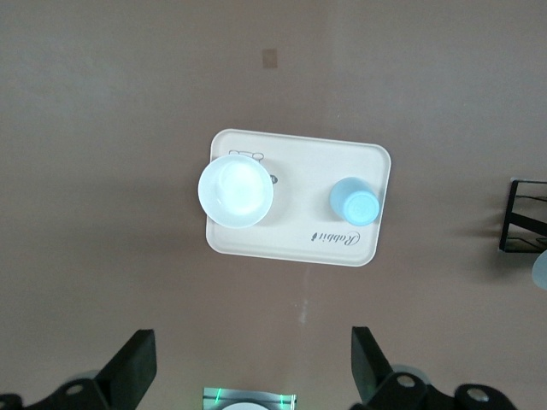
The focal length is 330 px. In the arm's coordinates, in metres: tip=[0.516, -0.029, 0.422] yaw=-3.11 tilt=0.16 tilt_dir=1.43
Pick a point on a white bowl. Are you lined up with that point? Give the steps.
White bowl: pixel (236, 189)
Spot straight below the gripper: (276, 185)
Gap right in the image ~ -0.067 m
Gap up in the image ~ -0.002 m
Image right, in the arm's axes = (cos(yaw), sin(yaw)) = (cos(-3.11), sin(-3.11)) = (-1.000, -0.032)
Image up, in the arm's axes = (-sin(yaw), cos(yaw)) = (0.032, -1.000)
Move = gap right * image right + gap up * image up = -0.067 * (-1.000, -0.032) + (-0.002) * (0.032, -1.000) = (0.067, 0.004) m
New position = tip + move = (0.516, -0.029) + (0.067, 0.004) = (0.583, -0.025) m
Length of the move = sqrt(0.067**2 + 0.004**2) = 0.067 m
Lined up (within 0.02 m)? 0.067 >= 0.02, so no
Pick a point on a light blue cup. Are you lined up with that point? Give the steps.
Light blue cup: pixel (354, 201)
Spot straight below the gripper: (276, 185)
Gap right in the image ~ 0.117 m
Gap up in the image ~ -0.011 m
Image right, in the arm's axes = (cos(yaw), sin(yaw)) = (cos(-3.11), sin(-3.11)) = (-1.000, -0.032)
Image up, in the arm's axes = (-sin(yaw), cos(yaw)) = (0.032, -1.000)
Move = gap right * image right + gap up * image up = 0.117 * (-1.000, -0.032) + (-0.011) * (0.032, -1.000) = (-0.117, 0.007) m
New position = tip + move = (0.516, -0.029) + (-0.117, 0.007) = (0.399, -0.022) m
Length of the move = sqrt((-0.117)**2 + 0.007**2) = 0.117 m
Lined up (within 0.02 m)? 0.117 >= 0.02, so no
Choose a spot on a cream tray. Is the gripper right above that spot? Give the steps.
Cream tray: pixel (291, 244)
Spot straight below the gripper: (276, 185)
Gap right in the image ~ 0.026 m
Gap up in the image ~ -0.109 m
Image right, in the arm's axes = (cos(yaw), sin(yaw)) = (cos(-3.11), sin(-3.11)) = (-1.000, -0.032)
Image up, in the arm's axes = (-sin(yaw), cos(yaw)) = (0.032, -1.000)
Move = gap right * image right + gap up * image up = 0.026 * (-1.000, -0.032) + (-0.109) * (0.032, -1.000) = (-0.029, 0.108) m
New position = tip + move = (0.516, -0.029) + (-0.029, 0.108) = (0.487, 0.079) m
Length of the move = sqrt((-0.029)**2 + 0.108**2) = 0.112 m
Lined up (within 0.02 m)? 0.112 >= 0.02, so no
